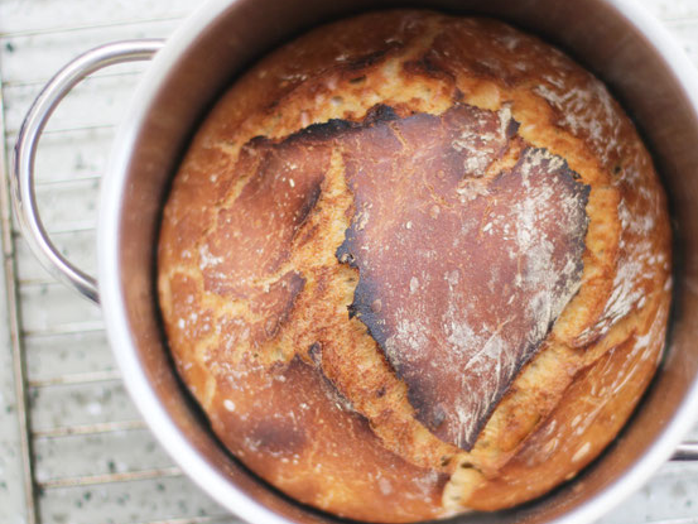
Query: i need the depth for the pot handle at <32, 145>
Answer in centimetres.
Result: Somewhere near 29.4 centimetres.
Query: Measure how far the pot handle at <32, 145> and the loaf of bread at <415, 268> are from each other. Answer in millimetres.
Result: I'd say 158 millimetres.
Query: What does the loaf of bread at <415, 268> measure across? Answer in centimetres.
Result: 20.3 centimetres
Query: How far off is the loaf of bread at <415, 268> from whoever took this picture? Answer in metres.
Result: 0.286 metres or so.
